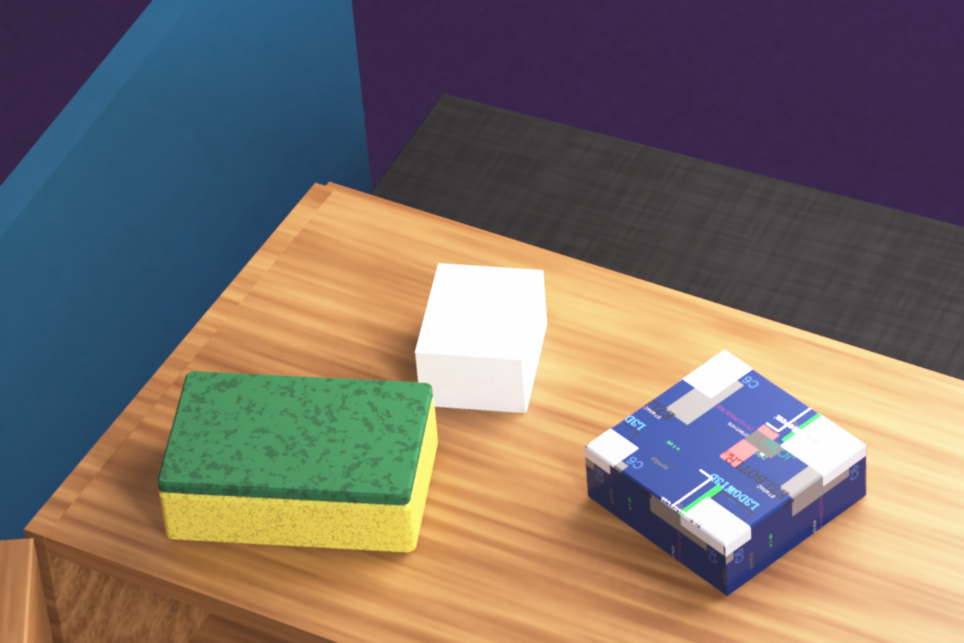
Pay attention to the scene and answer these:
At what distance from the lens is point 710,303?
177.1cm

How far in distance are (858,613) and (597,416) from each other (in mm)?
148

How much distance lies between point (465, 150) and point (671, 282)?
0.541 feet

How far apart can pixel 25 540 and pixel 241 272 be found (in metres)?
0.168

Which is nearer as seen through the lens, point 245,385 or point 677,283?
point 245,385

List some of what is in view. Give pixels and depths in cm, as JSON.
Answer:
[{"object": "block", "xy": [482, 336], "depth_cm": 172.3}]

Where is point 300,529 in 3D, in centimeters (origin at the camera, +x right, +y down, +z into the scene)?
(-6.9, 7.9, 167.6)

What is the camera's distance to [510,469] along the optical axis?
170.8 cm

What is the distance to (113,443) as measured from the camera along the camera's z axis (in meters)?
1.732

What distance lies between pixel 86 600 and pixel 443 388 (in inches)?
6.54

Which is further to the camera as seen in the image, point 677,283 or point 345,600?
point 677,283

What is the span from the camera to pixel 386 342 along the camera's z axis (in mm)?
1767

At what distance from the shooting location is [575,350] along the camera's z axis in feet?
5.761

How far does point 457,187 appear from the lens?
2.469 meters

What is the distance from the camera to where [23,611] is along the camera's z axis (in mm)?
1669

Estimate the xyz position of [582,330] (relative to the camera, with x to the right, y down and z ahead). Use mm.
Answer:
(40, 3, 1764)

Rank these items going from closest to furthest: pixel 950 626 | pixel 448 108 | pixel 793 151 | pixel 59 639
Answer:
pixel 950 626, pixel 59 639, pixel 448 108, pixel 793 151

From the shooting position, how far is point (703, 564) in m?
1.651
